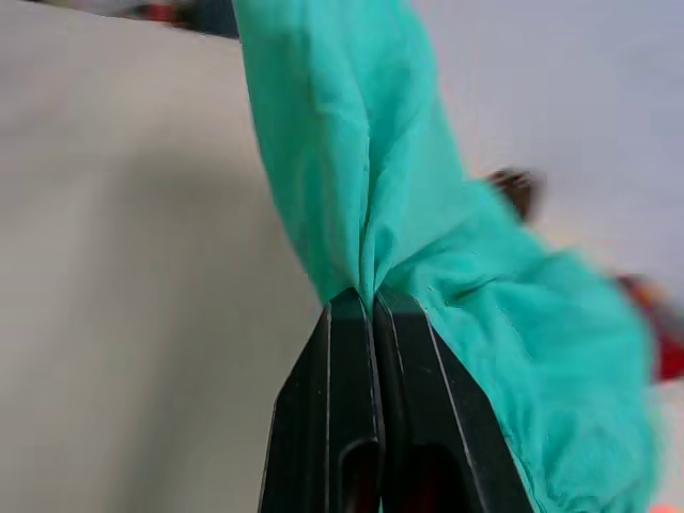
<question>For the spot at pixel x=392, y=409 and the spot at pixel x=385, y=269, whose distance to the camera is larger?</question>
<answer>The spot at pixel x=385, y=269</answer>
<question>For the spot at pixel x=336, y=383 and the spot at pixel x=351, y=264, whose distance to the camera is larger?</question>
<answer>The spot at pixel x=351, y=264</answer>
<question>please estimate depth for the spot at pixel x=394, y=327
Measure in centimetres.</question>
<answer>7.3 centimeters</answer>
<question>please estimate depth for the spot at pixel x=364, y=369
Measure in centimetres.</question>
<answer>6.6 centimeters</answer>
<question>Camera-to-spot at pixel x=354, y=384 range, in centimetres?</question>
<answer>6.3 centimeters</answer>
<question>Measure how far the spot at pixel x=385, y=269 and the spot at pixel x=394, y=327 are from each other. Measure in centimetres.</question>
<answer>2.1 centimeters</answer>
